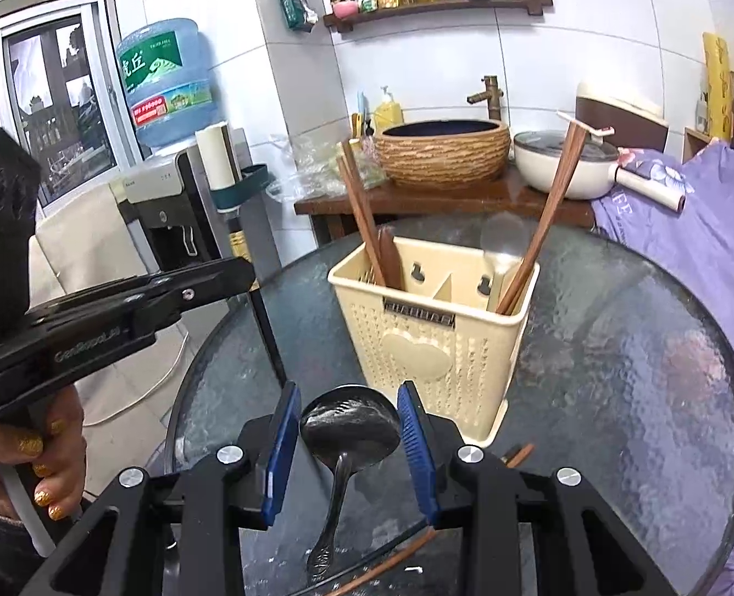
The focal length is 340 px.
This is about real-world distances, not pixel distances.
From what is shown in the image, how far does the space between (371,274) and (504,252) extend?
11.5 centimetres

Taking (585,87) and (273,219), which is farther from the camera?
(273,219)

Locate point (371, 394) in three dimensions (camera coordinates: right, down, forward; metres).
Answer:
(0.002, 0.038, 0.130)

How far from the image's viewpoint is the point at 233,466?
6.9 cm

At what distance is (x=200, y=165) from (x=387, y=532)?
89.3 cm

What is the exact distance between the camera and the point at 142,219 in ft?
2.923

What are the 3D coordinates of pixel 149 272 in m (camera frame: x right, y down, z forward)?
(-0.751, -0.093, 0.997)

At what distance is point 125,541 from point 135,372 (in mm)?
1220

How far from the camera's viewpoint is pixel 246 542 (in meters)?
0.221

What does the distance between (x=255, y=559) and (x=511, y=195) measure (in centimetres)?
82.3

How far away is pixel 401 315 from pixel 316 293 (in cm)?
31.6

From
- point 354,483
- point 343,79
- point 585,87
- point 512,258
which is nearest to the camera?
point 512,258

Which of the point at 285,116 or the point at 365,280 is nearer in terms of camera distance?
the point at 365,280

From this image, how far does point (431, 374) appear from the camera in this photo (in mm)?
247

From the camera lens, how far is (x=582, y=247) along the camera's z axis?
0.516m

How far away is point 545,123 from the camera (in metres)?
0.911

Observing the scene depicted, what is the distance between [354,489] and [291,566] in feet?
0.294

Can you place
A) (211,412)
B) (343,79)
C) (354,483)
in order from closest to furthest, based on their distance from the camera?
1. (354,483)
2. (211,412)
3. (343,79)

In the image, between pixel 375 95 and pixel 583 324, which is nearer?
pixel 583 324

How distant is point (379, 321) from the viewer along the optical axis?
0.245 meters

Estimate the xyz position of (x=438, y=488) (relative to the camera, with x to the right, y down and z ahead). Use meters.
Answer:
(0.018, 0.045, 0.070)

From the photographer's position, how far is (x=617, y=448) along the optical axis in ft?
0.751

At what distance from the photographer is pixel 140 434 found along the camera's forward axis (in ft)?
3.162
